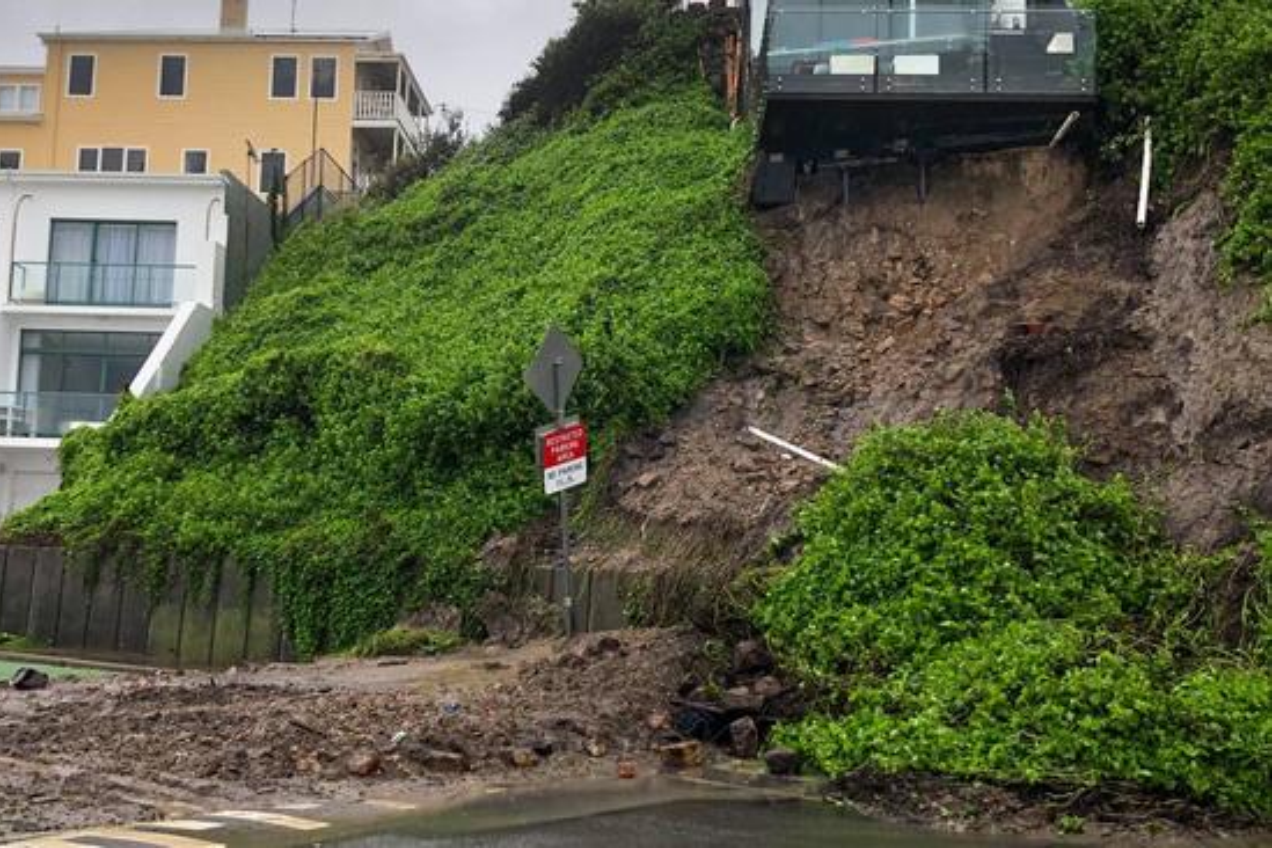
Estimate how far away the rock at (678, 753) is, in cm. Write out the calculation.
Edges: (659, 758), (705, 751)
True size ≈ 33.6 cm
Size in the image = √((705 - 659)² + (758 - 751)²) = 47 px
Focal length ≈ 1330 px
Distance = focal length · true size / size in the image = 1330 · 33.6 / 47 = 950.8 cm
